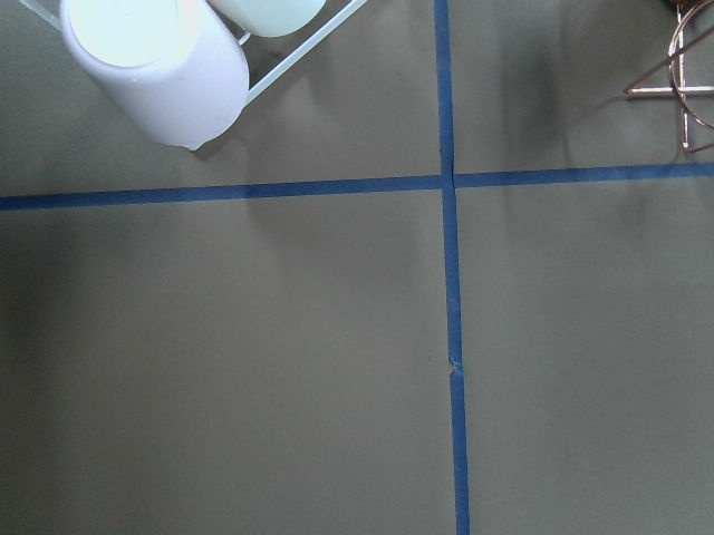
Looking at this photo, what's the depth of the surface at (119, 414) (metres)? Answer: Maybe 0.382 metres.
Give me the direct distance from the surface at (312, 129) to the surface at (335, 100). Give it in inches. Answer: About 1.0 inches apart.
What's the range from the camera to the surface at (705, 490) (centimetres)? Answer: Depth: 37.6 centimetres.
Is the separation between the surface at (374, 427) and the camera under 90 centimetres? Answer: yes
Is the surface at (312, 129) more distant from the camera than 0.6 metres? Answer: no
